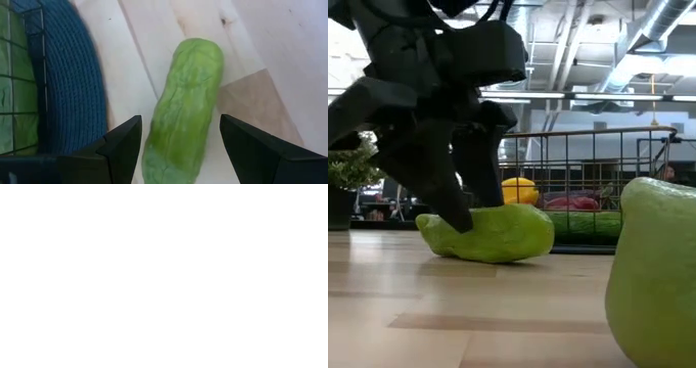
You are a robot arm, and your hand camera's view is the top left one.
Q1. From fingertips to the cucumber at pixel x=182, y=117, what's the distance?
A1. Approximately 0.9 centimetres.

